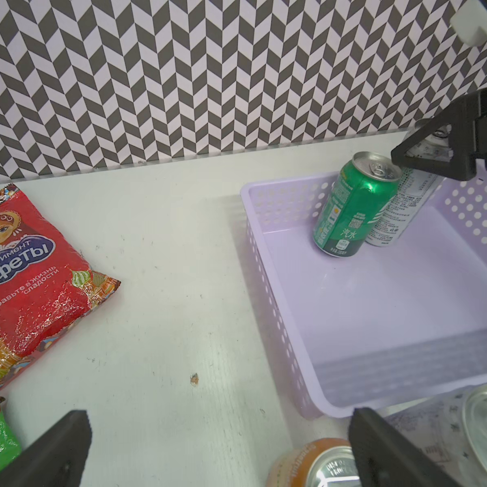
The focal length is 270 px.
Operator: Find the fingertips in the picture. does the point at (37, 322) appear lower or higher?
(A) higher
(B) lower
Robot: (A) higher
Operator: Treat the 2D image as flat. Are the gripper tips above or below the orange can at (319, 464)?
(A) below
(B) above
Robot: (B) above
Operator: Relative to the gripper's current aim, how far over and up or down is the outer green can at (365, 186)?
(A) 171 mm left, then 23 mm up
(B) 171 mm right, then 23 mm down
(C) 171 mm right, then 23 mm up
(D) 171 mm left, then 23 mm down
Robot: (C) 171 mm right, then 23 mm up
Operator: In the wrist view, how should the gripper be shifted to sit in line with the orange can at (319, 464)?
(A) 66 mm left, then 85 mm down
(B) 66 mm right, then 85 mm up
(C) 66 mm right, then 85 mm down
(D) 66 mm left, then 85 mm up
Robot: (C) 66 mm right, then 85 mm down
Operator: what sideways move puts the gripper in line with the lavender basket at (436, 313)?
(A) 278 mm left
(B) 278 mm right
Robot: (B) 278 mm right
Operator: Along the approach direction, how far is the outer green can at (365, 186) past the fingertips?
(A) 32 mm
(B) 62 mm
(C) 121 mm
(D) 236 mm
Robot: (D) 236 mm
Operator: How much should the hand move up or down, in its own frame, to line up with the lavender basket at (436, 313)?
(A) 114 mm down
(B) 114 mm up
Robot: (A) 114 mm down
